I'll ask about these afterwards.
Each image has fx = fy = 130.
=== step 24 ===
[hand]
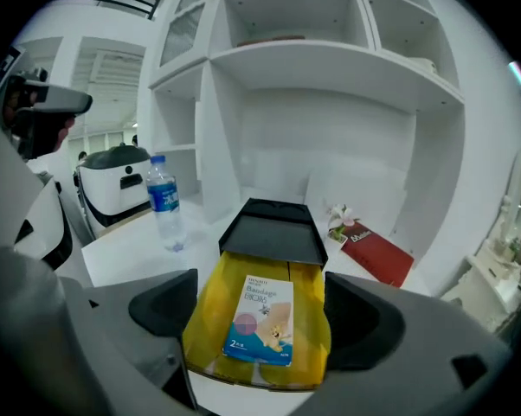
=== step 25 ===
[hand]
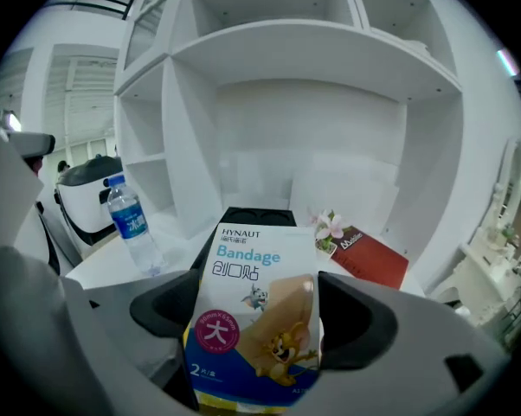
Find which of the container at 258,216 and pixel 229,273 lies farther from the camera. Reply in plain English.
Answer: The container at 258,216 is deeper.
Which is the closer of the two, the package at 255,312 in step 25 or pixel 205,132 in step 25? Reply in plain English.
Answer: The package at 255,312 in step 25 is nearer the lens.
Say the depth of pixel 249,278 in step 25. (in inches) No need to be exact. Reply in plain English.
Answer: 4 inches from the camera.
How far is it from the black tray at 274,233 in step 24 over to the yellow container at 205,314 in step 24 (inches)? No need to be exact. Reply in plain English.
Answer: Around 8 inches, point to point.
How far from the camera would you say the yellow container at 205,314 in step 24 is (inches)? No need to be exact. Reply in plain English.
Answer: 7 inches.
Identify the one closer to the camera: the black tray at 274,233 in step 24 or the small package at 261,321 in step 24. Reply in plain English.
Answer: Looks like the small package.
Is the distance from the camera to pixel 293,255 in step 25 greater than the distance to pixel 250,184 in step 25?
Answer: No
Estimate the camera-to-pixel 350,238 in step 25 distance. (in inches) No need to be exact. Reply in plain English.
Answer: It's about 13 inches away.
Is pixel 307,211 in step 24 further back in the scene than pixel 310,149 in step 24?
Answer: No
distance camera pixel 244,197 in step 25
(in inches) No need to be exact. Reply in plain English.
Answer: Pixel 244,197 in step 25 sits about 24 inches away.
